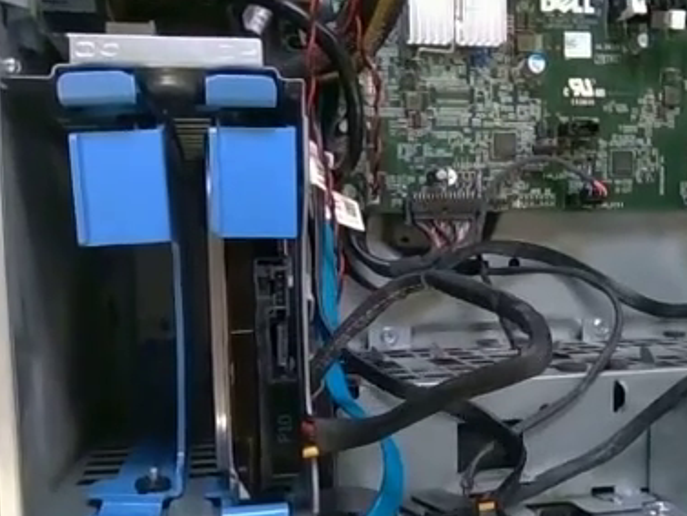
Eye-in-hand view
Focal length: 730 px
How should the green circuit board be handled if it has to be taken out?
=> Unplug its cables first, then hold it by the edges without touching the components.
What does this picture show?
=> It shows the inside of an opened Dell computer, with its circuit board, cabling and drive bay exposed.
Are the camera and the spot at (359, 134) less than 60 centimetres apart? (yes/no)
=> yes
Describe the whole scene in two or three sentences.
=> The inside of an open desktop computer case is shown, with blue plastic drive brackets on the left and a green circuit board at the upper right. Thick black cables loop across the metal chassis, and a flat bright blue cable runs down beside the drive bay. Thin red wires and a few labels are visible near the middle.
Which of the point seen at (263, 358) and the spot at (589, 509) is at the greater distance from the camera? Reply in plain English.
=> Given the point seen at (263, 358) and the spot at (589, 509), the farther one from the lens is the spot at (589, 509).
